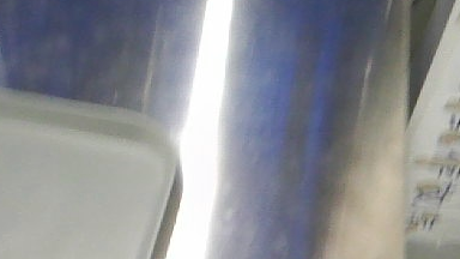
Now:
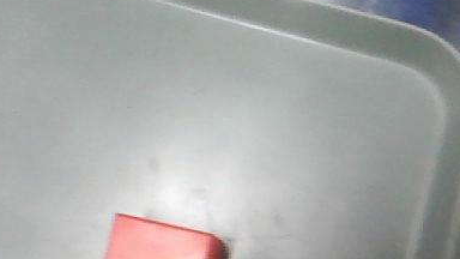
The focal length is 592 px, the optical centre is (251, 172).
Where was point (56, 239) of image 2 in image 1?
out of view
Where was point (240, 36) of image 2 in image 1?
[8, 136]
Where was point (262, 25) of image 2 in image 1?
[25, 129]
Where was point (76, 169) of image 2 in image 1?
out of view
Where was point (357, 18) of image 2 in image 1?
[87, 116]
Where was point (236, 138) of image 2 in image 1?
out of view
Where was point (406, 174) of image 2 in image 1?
[127, 221]
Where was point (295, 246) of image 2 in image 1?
out of view
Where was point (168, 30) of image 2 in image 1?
out of view
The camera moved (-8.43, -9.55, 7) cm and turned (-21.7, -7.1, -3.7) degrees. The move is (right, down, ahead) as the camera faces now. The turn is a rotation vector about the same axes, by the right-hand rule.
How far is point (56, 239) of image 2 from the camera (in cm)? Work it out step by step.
Same point in image 1: out of view, so can't triangulate
Depth ~ 24.2 cm
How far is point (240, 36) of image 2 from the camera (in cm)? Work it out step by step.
Same point in image 1: (8, 136)
Lens distortion: small
Without the rotation = (8, 136) rotated by (21.7, 7.1, 3.7) degrees = (81, -114)
Parallax in x = 81 - 240 = -159 px
Pixels from centre = 81 - 251 = -170 px
Depth = (focal length * move right - pixels from centre * move ahead) / parallax = (592 * (-8.43) - (-170) * 7) / (-159) = (-4990.56 - (-1190)) / (-159) = -3800.56 / (-159) = 23.9 cm
